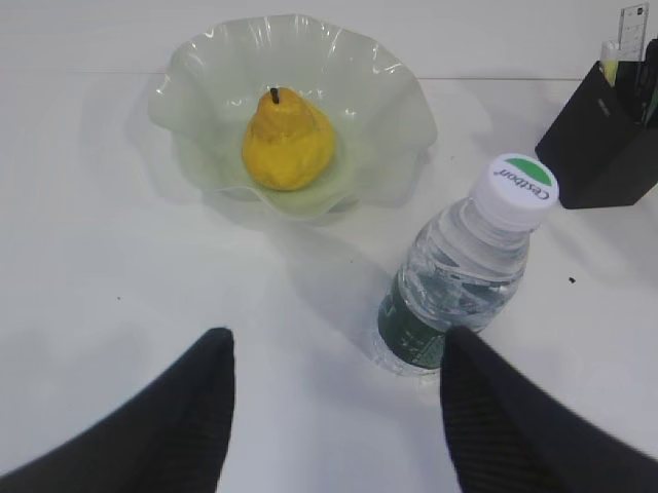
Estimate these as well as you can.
The camera sees the spot at (102, 49) at a depth of 0.47 m.
Taking depth into account, the spot at (533, 235) and the spot at (193, 162) are 0.28 m apart.
Between the spot at (533, 235) and the spot at (302, 126), the greater distance from the camera belongs to the spot at (533, 235).
Along the camera's viewing axis, the spot at (358, 261) is 0.39 m out.
